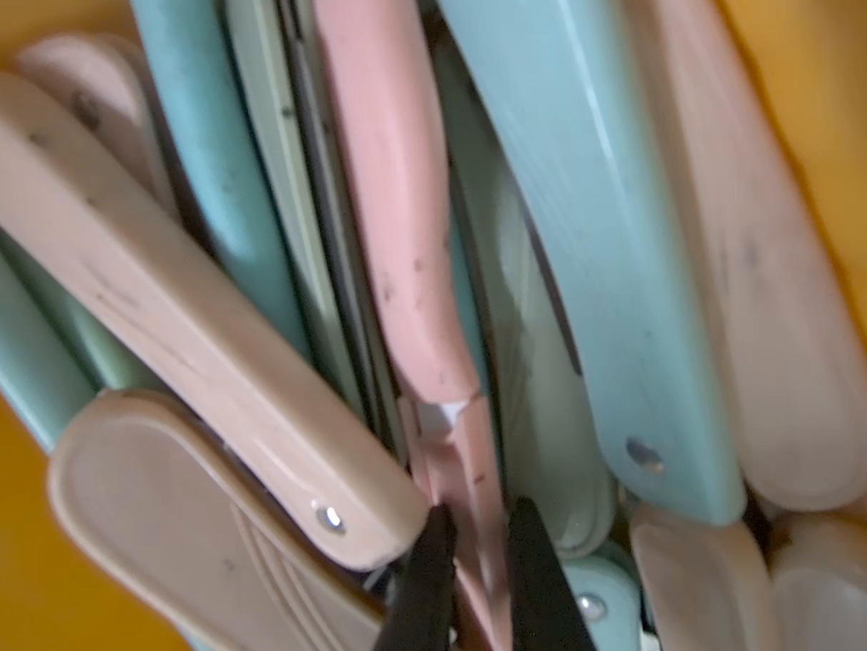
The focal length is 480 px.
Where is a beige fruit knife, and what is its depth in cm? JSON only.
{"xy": [26, 163], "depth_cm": 6.8}
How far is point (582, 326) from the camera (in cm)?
7.1
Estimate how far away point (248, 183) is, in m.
0.074
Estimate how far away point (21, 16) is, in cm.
7.1
